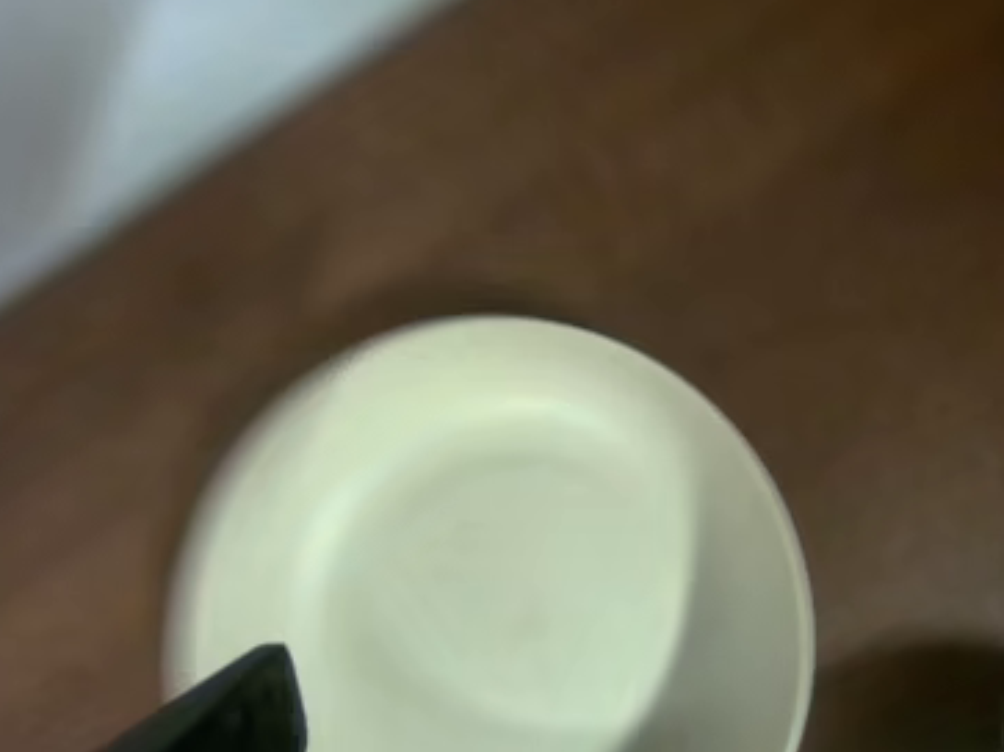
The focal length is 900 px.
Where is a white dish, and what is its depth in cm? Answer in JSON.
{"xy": [493, 523], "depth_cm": 32.5}
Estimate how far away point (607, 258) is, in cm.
33.8
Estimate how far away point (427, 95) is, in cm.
35.7
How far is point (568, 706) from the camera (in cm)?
31.1
